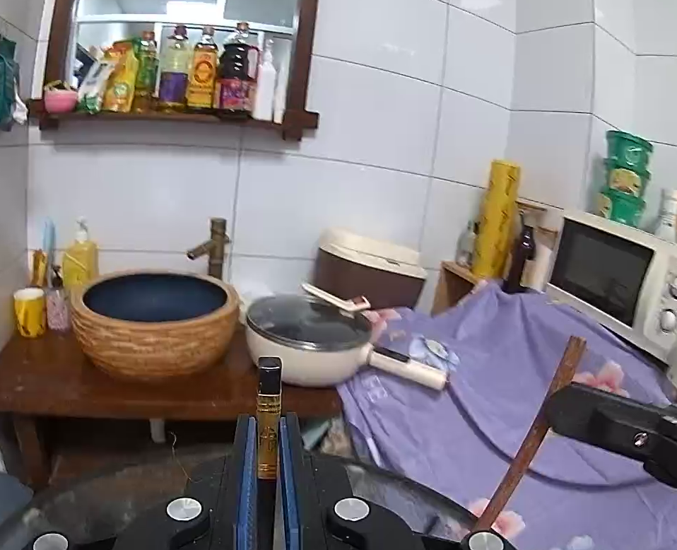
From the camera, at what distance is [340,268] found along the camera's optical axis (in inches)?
42.76

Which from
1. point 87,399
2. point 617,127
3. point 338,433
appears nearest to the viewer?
point 87,399

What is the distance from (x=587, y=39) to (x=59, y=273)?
1.663 meters

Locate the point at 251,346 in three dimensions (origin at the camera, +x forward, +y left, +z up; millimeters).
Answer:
(905, 184, -151)

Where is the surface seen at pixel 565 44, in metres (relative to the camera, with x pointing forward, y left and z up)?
(1.099, -0.746, 0.732)

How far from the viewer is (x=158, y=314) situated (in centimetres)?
101.7

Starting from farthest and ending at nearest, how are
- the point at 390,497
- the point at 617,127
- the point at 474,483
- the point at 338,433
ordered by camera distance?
1. the point at 617,127
2. the point at 338,433
3. the point at 474,483
4. the point at 390,497

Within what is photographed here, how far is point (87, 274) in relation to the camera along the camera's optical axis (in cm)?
100.4

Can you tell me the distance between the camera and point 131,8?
91.4cm

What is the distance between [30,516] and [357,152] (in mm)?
1183

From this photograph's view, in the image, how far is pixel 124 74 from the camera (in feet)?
2.923

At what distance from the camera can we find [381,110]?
4.051 feet

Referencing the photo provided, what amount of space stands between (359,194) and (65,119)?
0.850m

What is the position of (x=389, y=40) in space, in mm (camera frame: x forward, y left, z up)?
(1175, -176, 708)

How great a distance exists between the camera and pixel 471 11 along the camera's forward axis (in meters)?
1.226

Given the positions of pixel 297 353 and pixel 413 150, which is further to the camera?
pixel 413 150

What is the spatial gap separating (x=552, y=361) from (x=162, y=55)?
1208 mm

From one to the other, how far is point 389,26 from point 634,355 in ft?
3.618

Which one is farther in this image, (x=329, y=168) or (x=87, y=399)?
(x=329, y=168)

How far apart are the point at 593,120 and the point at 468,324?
0.711 m

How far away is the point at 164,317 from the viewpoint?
40.14 inches

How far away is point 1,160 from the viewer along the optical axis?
29.92 inches
